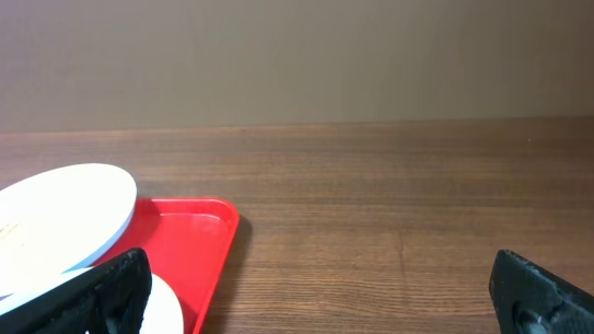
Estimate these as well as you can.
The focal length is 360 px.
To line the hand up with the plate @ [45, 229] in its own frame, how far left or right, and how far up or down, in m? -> Left 0.306 m and down 0.184 m.
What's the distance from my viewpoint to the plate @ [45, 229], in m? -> 0.388 m.
